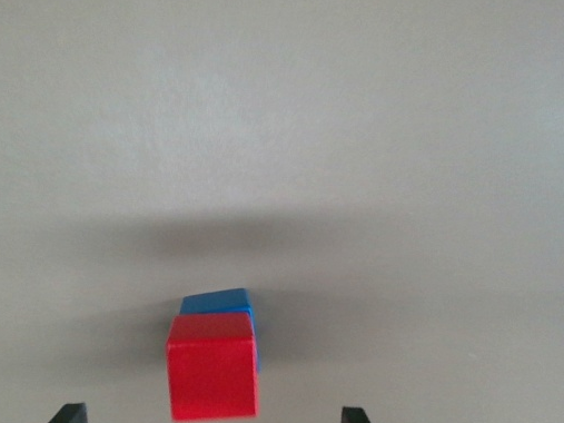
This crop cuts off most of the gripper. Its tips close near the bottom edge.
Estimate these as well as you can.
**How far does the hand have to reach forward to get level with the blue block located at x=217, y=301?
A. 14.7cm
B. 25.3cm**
A

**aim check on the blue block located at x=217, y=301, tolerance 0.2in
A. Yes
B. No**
B

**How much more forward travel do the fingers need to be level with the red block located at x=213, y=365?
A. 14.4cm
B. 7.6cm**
B

